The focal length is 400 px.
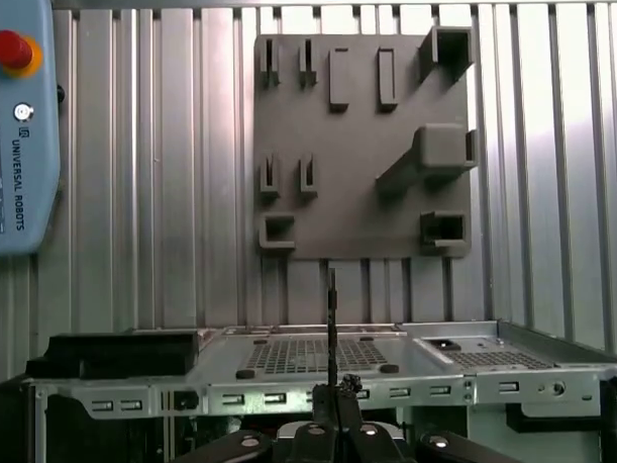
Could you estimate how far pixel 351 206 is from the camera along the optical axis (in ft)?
1.255

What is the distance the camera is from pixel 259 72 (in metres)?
0.390

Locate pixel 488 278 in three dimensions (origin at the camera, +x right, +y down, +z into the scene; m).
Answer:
(0.175, 0.046, 0.387)

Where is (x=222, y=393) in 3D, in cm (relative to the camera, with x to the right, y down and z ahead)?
(-4.5, 8.5, 20.8)

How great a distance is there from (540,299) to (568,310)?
0.029 metres

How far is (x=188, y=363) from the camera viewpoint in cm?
23.4

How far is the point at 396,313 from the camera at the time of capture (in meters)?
0.384

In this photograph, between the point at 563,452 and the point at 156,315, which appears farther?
the point at 156,315

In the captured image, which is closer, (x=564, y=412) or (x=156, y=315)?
(x=564, y=412)

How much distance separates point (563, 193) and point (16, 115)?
514mm

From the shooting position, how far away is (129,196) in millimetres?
384

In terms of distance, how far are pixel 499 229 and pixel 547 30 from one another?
21.0 cm

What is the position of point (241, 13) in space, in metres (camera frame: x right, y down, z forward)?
(-0.066, -0.216, 0.400)

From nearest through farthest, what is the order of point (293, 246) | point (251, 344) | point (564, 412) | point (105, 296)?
1. point (564, 412)
2. point (251, 344)
3. point (293, 246)
4. point (105, 296)

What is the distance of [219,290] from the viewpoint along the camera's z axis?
38.0 centimetres

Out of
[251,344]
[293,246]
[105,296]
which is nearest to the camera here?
[251,344]

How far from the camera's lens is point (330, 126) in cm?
38.7

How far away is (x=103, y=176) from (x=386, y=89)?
283 millimetres

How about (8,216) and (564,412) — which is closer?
(564,412)

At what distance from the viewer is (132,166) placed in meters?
0.386

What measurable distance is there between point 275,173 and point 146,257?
0.484 ft

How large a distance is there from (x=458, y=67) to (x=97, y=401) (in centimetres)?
39.0

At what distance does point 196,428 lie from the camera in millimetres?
297
